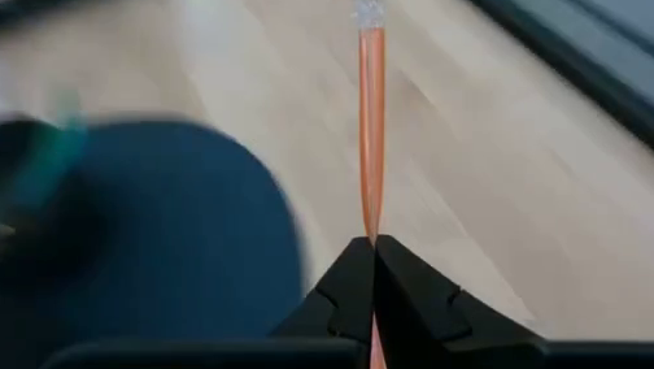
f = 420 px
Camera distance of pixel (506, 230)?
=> 297 mm
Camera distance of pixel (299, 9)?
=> 460 mm
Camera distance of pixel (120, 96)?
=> 424 mm
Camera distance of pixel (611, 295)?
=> 265 mm
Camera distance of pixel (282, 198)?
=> 333 mm
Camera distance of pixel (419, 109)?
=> 364 mm
